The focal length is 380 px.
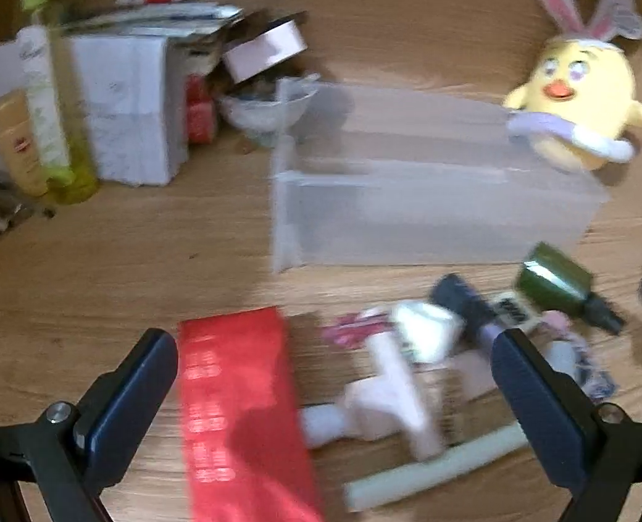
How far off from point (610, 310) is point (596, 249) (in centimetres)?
12.3

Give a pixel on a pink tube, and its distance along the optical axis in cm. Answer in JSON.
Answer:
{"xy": [390, 399], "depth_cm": 17.8}

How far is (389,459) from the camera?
17.1 centimetres

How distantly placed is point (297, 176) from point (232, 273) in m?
0.088

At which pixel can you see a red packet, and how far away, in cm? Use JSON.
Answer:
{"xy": [247, 443], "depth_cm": 15.0}

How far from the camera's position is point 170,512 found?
5.54 inches

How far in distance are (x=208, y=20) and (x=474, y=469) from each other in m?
0.367

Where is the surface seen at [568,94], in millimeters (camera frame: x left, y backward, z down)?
(-286, -339, -185)

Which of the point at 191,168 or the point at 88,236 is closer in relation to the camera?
the point at 88,236

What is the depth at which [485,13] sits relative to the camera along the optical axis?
37.1cm

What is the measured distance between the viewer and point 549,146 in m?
0.304

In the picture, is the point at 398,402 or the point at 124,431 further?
the point at 398,402

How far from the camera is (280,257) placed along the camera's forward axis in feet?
0.813

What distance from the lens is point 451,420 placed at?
0.174 metres

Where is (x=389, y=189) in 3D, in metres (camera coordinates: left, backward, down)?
(-0.039, -0.215, -0.041)

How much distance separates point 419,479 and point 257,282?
0.518 ft

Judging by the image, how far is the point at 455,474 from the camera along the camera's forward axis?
0.155 metres

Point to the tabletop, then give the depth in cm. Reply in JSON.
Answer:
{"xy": [86, 257], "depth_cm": 24.5}

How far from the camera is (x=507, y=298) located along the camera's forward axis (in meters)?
0.229

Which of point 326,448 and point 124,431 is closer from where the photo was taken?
point 124,431
